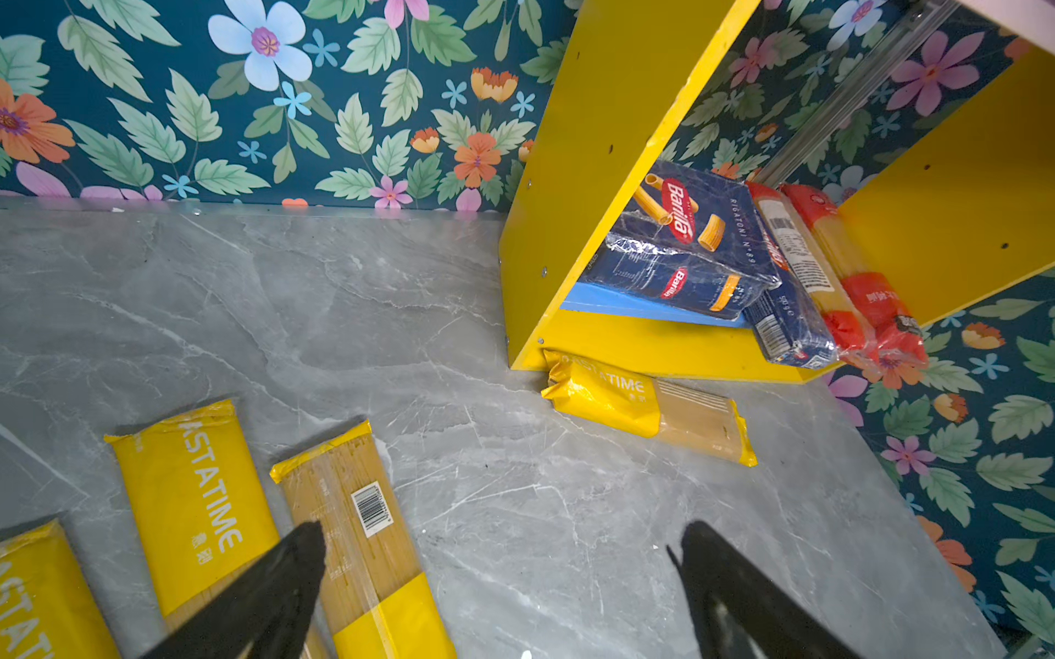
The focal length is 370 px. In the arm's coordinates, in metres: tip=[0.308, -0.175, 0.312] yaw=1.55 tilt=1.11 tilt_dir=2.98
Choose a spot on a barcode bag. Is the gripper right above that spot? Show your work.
Barcode bag: pixel (379, 605)
Spot straight below the gripper: (412, 595)
Error right in the image: about -0.026 m
Error up in the image: about -0.007 m
Image right, in the arm's axes = (cos(yaw), sin(yaw)) = (cos(1.55), sin(1.55)) = (0.021, 1.000)
Image up, in the arm's axes = (-sin(yaw), cos(yaw)) = (-1.000, 0.021)
Move = error right * image right + error up * image up = -0.026 * (0.021, 1.000) + (-0.007) * (-1.000, 0.021) = (0.006, -0.026) m
Goal = tip + move = (0.308, -0.175) + (0.006, -0.026) = (0.314, -0.201) m
Length of the move = sqrt(0.006^2 + (-0.026)^2) = 0.027 m
Lined up (within 0.02 m)? 0.027 >= 0.02, so no
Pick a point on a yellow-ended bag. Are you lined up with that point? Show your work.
Yellow-ended bag: pixel (661, 410)
Spot straight below the gripper: (412, 595)
Error right in the image: about 0.277 m
Error up in the image: about 0.181 m
Image right, in the arm's axes = (cos(yaw), sin(yaw)) = (cos(1.55), sin(1.55)) = (0.021, 1.000)
Image up, in the arm's axes = (-sin(yaw), cos(yaw)) = (-1.000, 0.021)
Move = error right * image right + error up * image up = 0.277 * (0.021, 1.000) + 0.181 * (-1.000, 0.021) = (-0.175, 0.281) m
Goal = tip + move = (0.308, -0.175) + (-0.175, 0.281) = (0.133, 0.106) m
Length of the move = sqrt((-0.175)^2 + 0.281^2) = 0.331 m
Lined up (within 0.02 m)? 0.331 >= 0.02, so no
